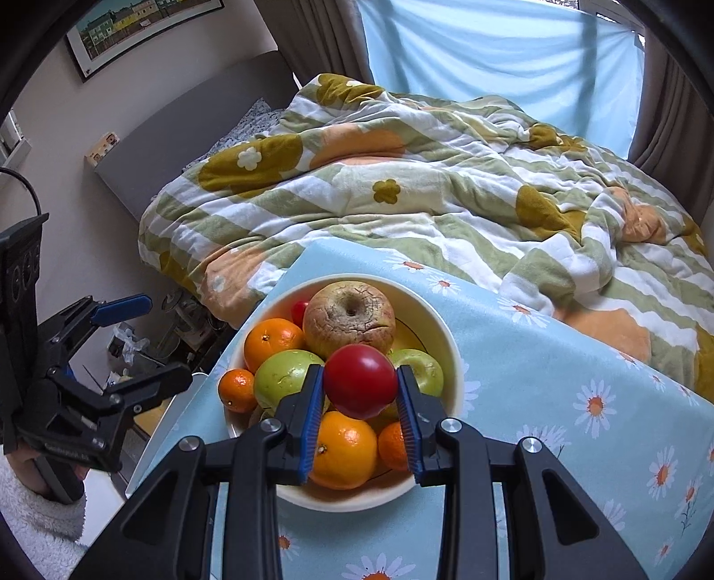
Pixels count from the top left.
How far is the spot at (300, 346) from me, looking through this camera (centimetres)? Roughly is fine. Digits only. 22
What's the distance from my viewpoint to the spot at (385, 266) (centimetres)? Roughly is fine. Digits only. 29
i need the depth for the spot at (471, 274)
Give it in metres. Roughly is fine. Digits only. 0.43
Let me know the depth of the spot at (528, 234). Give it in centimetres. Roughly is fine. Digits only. 48
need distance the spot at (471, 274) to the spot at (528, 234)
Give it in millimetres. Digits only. 197
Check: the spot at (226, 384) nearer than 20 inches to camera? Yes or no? yes
